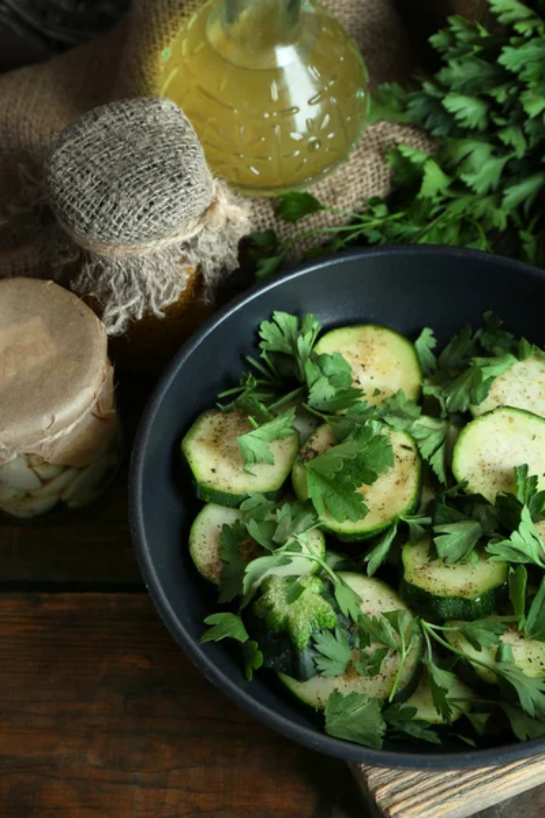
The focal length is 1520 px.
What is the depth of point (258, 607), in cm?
66.2
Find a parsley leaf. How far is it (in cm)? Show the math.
Pixel: (348, 472)
Endpoints: (318, 513), (380, 427)
Apparent span = sqrt((380 - 318)^2 + (513 - 427)^2) = 106 px
Actual span: about 4.7 cm
Distance from the camera = focal length * actual span / apparent span = 1520 * 4.7 / 106 = 67.4 cm
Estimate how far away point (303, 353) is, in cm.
72.6
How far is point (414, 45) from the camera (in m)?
0.879
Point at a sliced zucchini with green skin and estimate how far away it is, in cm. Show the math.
Pixel: (350, 678)
Endpoints: (322, 709), (397, 595)
Apparent span = sqrt((397 - 322)^2 + (709 - 595)^2) = 136 px
Actual span: about 5.9 cm
Distance from the camera = focal length * actual span / apparent span = 1520 * 5.9 / 136 = 65.9 cm
